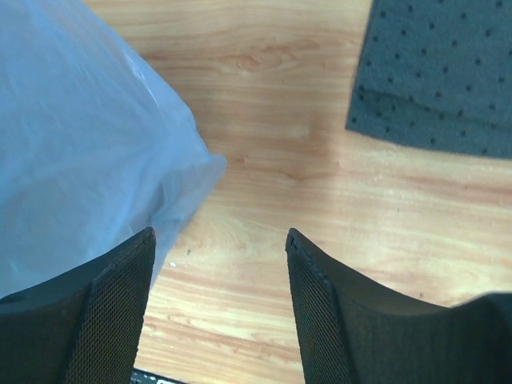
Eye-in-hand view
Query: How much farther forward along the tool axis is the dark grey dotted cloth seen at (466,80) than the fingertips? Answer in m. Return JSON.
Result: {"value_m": 0.164}
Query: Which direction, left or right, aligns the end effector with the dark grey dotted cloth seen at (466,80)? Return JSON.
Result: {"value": "right"}
